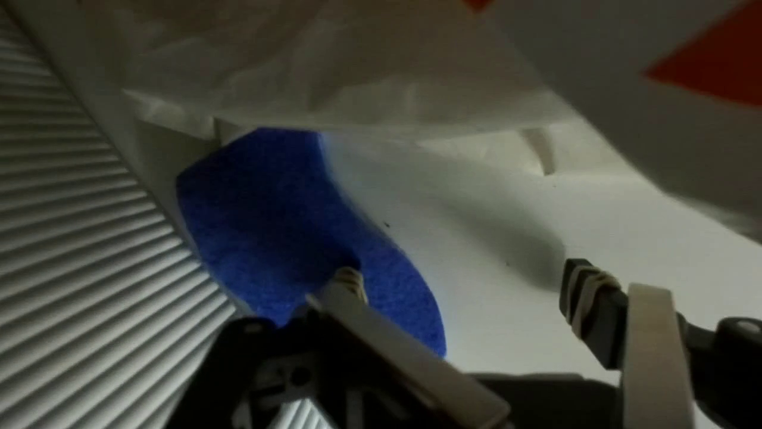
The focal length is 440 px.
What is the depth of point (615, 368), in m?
0.133
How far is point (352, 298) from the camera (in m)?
0.121
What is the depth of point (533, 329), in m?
0.177
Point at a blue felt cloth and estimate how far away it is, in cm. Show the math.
Pixel: (278, 231)
Endpoints: (251, 308), (367, 224)
Size in pixels = sqrt((367 - 251)**2 + (308 - 224)**2) = 143 px
Real size ~ 5.7 cm
Depth = focal length * real size / size in pixels = 440 * 5.7 / 143 = 17.5 cm
